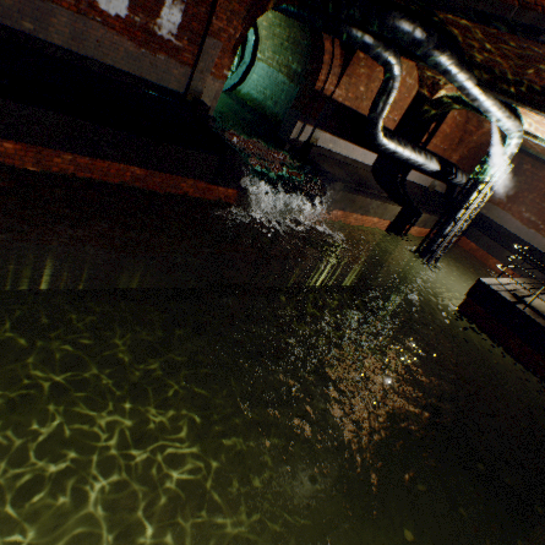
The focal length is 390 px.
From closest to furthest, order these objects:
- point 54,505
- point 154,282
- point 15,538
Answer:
1. point 15,538
2. point 54,505
3. point 154,282

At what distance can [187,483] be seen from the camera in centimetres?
838

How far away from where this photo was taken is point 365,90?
14.1 metres

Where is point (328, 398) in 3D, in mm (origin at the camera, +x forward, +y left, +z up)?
(12593, -1819, -4042)

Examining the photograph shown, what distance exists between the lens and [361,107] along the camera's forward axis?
14.5 meters

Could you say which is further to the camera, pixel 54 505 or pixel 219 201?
pixel 219 201

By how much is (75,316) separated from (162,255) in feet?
8.65

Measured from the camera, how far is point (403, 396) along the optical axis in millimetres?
13454

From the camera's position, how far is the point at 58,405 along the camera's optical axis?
8273 millimetres

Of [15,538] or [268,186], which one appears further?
[268,186]

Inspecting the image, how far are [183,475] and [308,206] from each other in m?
8.49

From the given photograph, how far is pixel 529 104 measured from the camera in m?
9.03

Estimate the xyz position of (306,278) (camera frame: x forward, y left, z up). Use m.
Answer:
(15.76, -1.39, -0.23)

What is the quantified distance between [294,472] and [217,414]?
2.41m

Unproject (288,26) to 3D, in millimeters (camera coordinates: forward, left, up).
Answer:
(14181, -589, 8951)

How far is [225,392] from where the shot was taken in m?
10.9

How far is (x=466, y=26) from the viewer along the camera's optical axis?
7769mm

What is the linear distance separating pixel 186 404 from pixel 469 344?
8.86m

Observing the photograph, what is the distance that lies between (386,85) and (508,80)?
3.18 m

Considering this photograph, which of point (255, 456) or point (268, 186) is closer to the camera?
point (255, 456)

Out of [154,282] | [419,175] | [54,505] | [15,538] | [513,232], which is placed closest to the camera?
[15,538]

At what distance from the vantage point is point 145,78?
9.80 m

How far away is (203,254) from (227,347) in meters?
2.93
